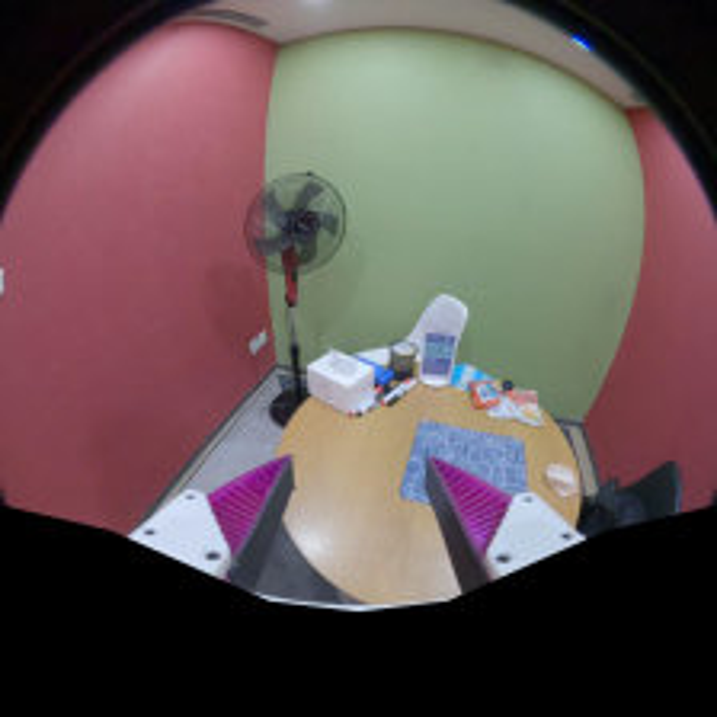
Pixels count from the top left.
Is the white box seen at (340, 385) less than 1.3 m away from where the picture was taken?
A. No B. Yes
B
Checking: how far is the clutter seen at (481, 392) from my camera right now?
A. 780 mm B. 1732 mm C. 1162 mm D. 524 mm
A
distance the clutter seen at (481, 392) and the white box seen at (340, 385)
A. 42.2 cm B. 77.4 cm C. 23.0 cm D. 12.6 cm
A
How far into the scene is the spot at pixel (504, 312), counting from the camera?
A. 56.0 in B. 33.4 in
A
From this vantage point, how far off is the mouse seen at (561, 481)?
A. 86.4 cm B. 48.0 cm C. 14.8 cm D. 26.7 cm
B
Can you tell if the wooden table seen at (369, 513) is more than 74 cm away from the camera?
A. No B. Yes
A
